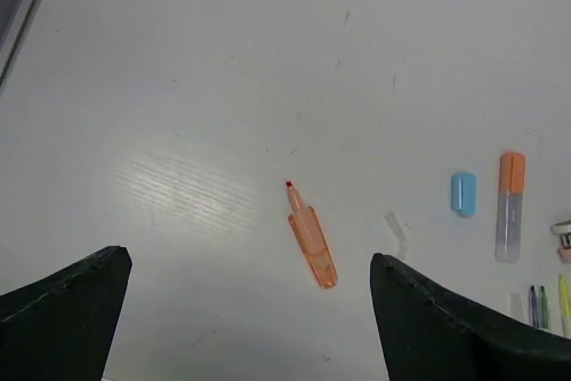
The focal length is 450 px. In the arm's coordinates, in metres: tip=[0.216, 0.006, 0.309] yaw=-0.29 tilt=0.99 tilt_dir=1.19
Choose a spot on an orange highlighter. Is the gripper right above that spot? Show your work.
Orange highlighter: at (304, 222)
Spot straight below the gripper: (217, 258)
Offset right in the picture ≈ 0.085 m
Offset up in the picture ≈ 0.036 m
Picture right, in the arm's axes = (cos(yaw), sin(yaw)) = (cos(-0.29), sin(-0.29)) = (0.958, -0.286)
Picture up, in the arm's axes = (-sin(yaw), cos(yaw)) = (0.286, 0.958)
Move = offset right · picture right + offset up · picture up = 0.085 · (0.958, -0.286) + 0.036 · (0.286, 0.958) = (0.092, 0.010) m
New position = tip + move = (0.216, 0.006) + (0.092, 0.010) = (0.308, 0.016) m
Length of the move = √(0.092² + 0.010²) = 0.093 m
Lined up (within 0.02 m)? 0.093 ≥ 0.02, so no
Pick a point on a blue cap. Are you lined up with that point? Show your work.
Blue cap: at (464, 182)
Spot straight below the gripper: (217, 258)
Offset right in the picture ≈ 0.257 m
Offset up in the picture ≈ 0.081 m
Picture right, in the arm's axes = (cos(yaw), sin(yaw)) = (cos(-0.29), sin(-0.29)) = (0.958, -0.286)
Picture up, in the arm's axes = (-sin(yaw), cos(yaw)) = (0.286, 0.958)
Move = offset right · picture right + offset up · picture up = 0.257 · (0.958, -0.286) + 0.081 · (0.286, 0.958) = (0.269, 0.004) m
New position = tip + move = (0.216, 0.006) + (0.269, 0.004) = (0.485, 0.010) m
Length of the move = √(0.269² + 0.004²) = 0.269 m
Lined up (within 0.02 m)? 0.269 ≥ 0.02, so no
